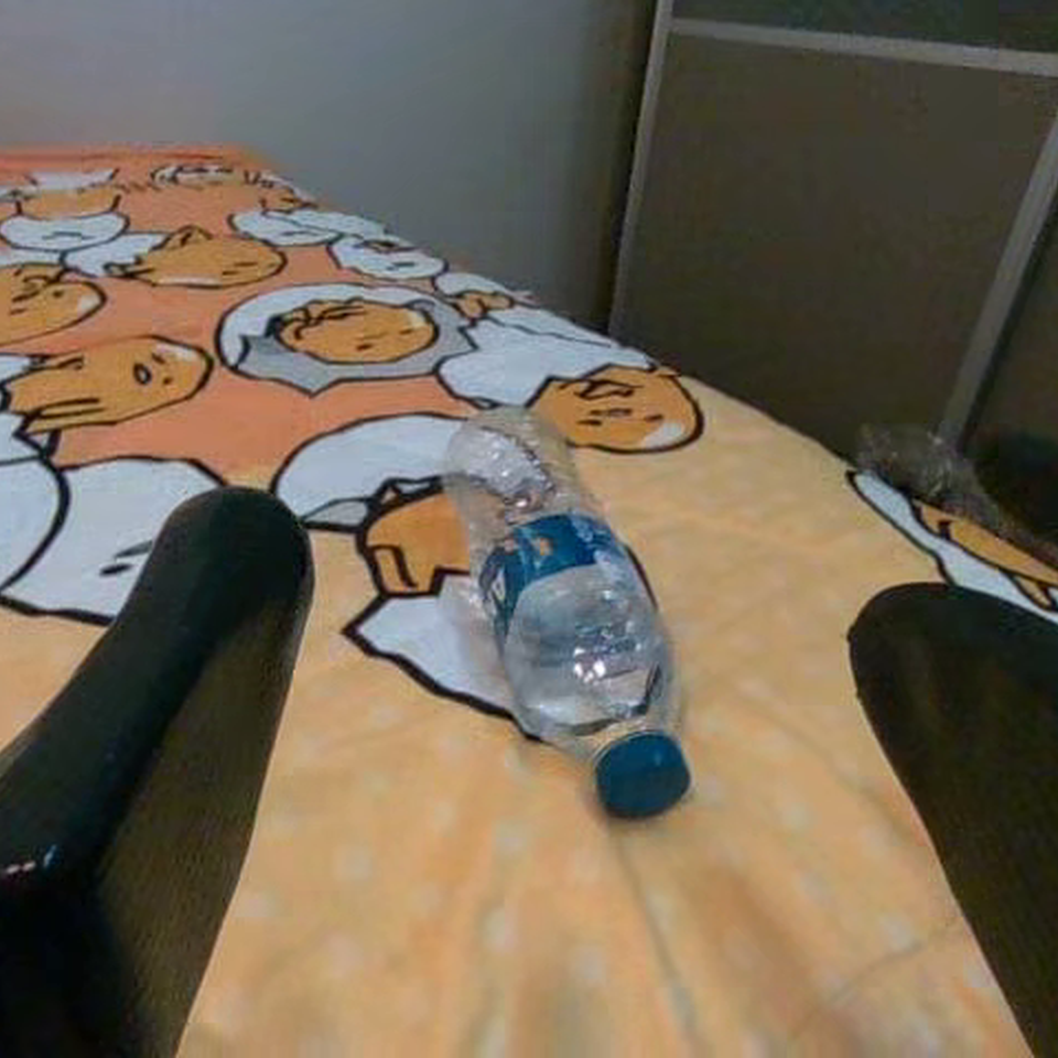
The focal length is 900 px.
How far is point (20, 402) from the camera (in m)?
0.508
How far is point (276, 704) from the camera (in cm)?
9.5
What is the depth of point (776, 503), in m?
0.474
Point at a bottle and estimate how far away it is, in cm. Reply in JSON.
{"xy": [563, 609], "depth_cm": 32.5}
